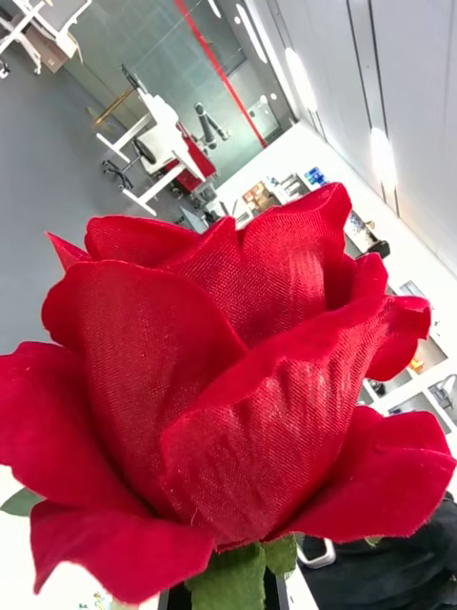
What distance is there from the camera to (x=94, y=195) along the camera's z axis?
3.392 m

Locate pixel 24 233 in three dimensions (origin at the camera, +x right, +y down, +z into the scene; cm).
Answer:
(-122.8, -43.3, 225.2)

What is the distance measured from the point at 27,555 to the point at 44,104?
4.190 m

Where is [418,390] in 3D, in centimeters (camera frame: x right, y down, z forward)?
(247.0, 109.7, 477.8)

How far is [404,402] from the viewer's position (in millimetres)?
4829

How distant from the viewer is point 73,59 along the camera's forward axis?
13.844 feet

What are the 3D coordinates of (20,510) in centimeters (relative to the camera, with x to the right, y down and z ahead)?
(-26.2, 26.1, 46.9)

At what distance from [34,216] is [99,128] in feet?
8.584

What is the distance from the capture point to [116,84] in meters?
4.542

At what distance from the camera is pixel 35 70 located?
389.0cm

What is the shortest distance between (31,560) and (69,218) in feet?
8.909

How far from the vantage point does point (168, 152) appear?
4.290 meters

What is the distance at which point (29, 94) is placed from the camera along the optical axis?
3.446m

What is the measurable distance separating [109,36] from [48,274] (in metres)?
3.457

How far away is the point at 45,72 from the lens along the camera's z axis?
4.141 m

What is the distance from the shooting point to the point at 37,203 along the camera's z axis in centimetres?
256.4

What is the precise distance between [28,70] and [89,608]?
4.686 metres

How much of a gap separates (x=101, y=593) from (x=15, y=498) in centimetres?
17.4
